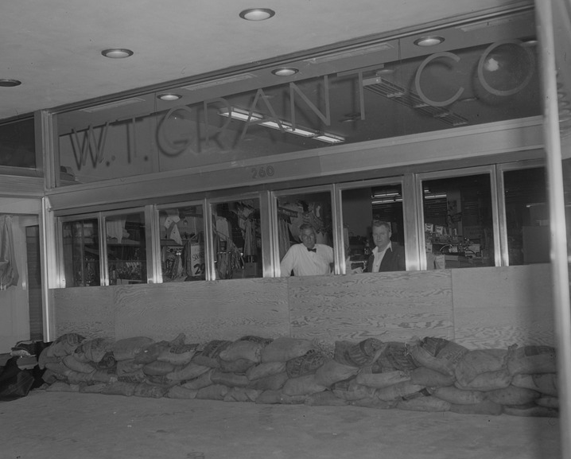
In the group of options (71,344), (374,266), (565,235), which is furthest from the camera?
(71,344)

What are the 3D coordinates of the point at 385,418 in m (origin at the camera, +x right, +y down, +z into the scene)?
(0.75, 1.43, 5.14)

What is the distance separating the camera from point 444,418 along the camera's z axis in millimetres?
5070

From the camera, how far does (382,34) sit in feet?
20.2

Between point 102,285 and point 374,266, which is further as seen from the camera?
point 102,285

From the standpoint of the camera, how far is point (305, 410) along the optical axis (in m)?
5.55

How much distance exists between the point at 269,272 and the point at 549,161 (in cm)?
483

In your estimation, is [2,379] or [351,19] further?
[2,379]

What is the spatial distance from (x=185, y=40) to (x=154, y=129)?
1.57 m

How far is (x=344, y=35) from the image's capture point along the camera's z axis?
6.15 metres

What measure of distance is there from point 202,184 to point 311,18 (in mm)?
2172

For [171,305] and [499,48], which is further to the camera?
[171,305]

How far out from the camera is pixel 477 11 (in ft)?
18.9

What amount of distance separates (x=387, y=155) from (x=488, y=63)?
110 cm

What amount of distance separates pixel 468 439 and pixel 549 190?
9.19 feet

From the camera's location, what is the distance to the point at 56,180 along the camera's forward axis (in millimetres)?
8117

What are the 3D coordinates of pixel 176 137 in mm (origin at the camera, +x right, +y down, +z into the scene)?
(-1161, -984, 7262)

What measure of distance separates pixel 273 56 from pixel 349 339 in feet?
9.11

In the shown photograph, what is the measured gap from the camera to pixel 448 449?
14.0ft

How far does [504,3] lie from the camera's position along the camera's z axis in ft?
18.6

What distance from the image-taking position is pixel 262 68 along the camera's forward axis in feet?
22.1

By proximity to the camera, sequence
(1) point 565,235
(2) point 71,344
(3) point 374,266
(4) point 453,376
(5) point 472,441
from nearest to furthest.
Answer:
1. (1) point 565,235
2. (5) point 472,441
3. (4) point 453,376
4. (3) point 374,266
5. (2) point 71,344

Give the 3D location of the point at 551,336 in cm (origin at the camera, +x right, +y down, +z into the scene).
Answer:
(202, 82, 528)
